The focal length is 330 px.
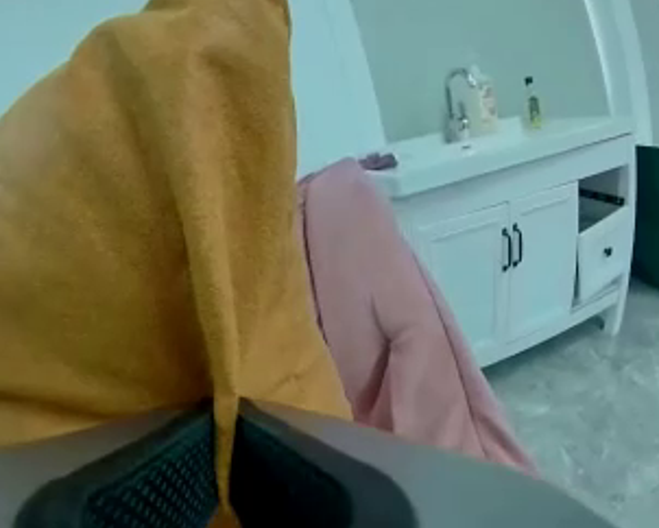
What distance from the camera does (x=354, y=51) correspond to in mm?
1114

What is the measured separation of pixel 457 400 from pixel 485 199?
0.62 metres

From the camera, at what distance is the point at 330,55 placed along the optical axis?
1.10 metres

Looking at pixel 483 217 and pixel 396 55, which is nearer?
pixel 483 217

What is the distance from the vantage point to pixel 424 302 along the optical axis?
469mm

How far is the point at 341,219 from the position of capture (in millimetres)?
560

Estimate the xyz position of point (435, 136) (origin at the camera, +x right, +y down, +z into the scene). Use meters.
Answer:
(0.450, -0.508, 1.334)

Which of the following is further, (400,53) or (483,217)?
(400,53)

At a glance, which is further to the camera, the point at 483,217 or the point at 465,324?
the point at 465,324

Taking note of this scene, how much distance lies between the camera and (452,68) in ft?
4.41

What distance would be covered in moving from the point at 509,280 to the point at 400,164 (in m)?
0.48

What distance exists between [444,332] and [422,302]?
0.05 m

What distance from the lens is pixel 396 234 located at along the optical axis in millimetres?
527

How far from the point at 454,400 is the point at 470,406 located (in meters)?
0.02

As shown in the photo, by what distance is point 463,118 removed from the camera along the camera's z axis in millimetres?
1266

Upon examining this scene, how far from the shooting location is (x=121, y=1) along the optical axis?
0.82 meters

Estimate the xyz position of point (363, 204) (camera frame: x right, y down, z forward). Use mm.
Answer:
(57, -98, 552)

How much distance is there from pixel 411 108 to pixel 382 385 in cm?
123.4

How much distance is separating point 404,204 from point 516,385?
30.34 inches

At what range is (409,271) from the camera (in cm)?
49.3

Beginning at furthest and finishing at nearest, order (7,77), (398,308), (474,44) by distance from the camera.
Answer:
(474,44), (7,77), (398,308)

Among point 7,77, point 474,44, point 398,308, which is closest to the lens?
point 398,308

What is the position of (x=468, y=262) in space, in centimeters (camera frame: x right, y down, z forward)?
(38.0, 0.0, 92.7)
